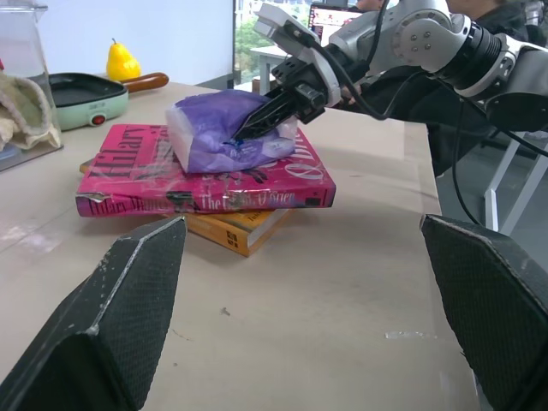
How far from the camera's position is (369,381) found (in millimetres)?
210

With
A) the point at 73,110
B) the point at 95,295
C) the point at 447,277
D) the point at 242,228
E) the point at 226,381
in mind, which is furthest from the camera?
the point at 73,110

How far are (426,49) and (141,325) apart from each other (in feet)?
1.12

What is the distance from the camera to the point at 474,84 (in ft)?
1.06

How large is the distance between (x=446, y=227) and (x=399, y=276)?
0.23 m

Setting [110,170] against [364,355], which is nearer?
[364,355]

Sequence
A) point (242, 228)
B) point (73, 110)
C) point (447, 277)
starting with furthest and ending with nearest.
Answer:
point (73, 110) → point (242, 228) → point (447, 277)

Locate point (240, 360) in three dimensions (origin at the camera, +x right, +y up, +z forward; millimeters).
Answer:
(-22, -100, 218)

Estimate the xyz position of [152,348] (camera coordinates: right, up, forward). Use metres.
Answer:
(-0.027, -0.031, 0.074)

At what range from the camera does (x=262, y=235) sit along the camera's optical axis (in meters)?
0.31

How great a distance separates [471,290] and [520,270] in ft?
0.04

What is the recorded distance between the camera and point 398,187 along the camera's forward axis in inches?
17.24

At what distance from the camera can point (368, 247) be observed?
0.33 meters

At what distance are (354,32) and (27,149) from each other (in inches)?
17.82

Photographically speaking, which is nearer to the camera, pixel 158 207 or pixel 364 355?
pixel 364 355

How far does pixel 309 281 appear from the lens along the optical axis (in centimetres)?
28.6

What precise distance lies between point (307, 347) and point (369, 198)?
0.754 ft

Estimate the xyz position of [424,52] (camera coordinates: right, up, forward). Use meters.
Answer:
(0.140, 0.145, 0.314)

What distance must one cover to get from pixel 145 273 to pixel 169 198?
8.97 inches

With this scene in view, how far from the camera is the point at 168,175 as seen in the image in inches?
12.59

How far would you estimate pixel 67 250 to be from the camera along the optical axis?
30.4 cm

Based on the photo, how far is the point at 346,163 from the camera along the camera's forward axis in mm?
498
